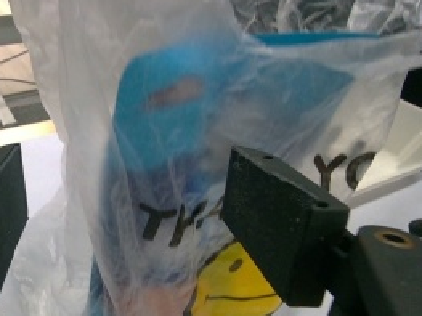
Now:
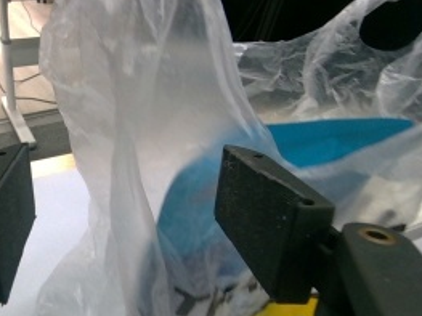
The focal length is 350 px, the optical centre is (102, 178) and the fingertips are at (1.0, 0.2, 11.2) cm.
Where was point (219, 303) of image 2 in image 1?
[186, 224]
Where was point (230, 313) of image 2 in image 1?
[200, 242]
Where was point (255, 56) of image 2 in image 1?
out of view
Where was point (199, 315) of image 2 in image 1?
[166, 235]
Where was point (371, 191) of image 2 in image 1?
[341, 120]
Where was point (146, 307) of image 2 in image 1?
[112, 232]
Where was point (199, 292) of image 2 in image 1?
[164, 207]
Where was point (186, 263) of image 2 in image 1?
[149, 173]
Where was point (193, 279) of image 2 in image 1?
[157, 189]
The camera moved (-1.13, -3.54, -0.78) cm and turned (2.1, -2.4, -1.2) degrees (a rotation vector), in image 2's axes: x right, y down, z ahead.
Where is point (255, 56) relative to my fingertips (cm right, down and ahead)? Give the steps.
In image 1: out of view, so can't triangulate
Depth by eye ≈ 30.7 cm
Right of the camera ≈ 13.6 cm
Down from the camera ≈ -10.7 cm
Offset = (right, down, depth) - fingertips = (13.6, -10.7, 30.7) - (1.0, 0.2, 11.2) = (12.6, -10.9, 19.5) cm
Between the fingers? no
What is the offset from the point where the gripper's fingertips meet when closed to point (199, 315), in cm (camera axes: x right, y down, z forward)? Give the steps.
In image 1: (166, 235)
Lens distortion: small
Without the rotation = (166, 235) rotated by (-2.1, 2.4, 1.2) degrees = (180, 250)
Shift in y = 250 - 315 = -65 px
Pixels from centre = 250 - 178 = 72 px
Depth = (focal length · move down - pixels from centre · move ahead) / shift = (350 · (-3.54) - 72 · (-0.78)) / (-65) = (-1239 - (-56.16)) / (-65) = -1182.84 / (-65) = 18.2 cm
Right of the camera = (x - centre x) · depth / focal length = (199 - 102) · 18.2 / 350 = 5.0 cm
Down from the camera = (y - centre y) · depth / focal length = (315 - 178) · 18.2 / 350 = 7.1 cm
Offset = (right, down, depth) - fingertips = (5.0, 7.1, 18.2) - (1.0, 0.2, 11.2) = (4.0, 6.9, 7.0) cm
Between the fingers? no
